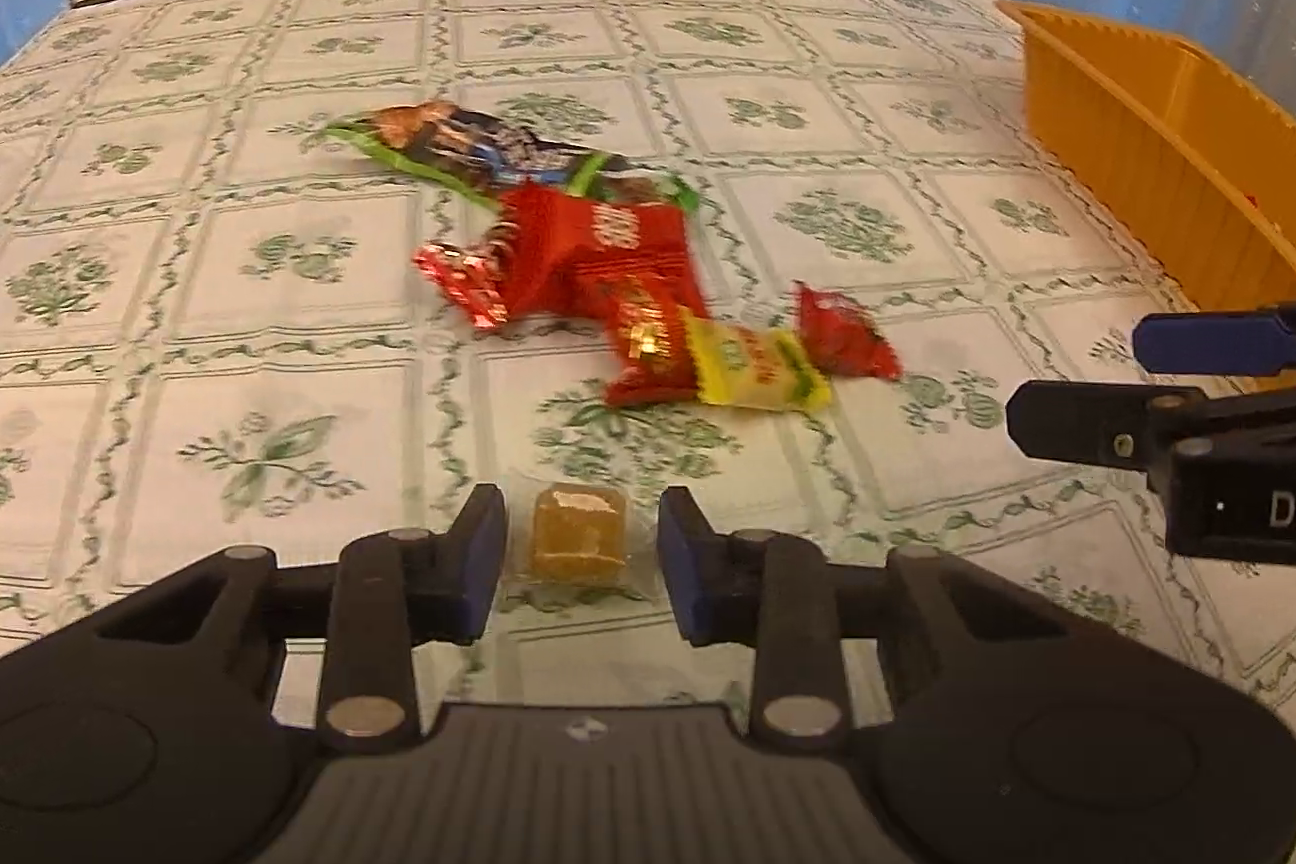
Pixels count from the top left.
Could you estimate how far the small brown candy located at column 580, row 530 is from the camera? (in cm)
15.7 centimeters
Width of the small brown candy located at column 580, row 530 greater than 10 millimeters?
yep
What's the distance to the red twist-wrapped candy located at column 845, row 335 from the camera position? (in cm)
20.8 centimeters
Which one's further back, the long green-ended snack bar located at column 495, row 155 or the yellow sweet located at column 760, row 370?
the long green-ended snack bar
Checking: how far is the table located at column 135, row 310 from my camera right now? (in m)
0.222 meters
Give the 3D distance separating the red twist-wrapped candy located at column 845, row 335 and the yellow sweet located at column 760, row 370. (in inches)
1.2 inches
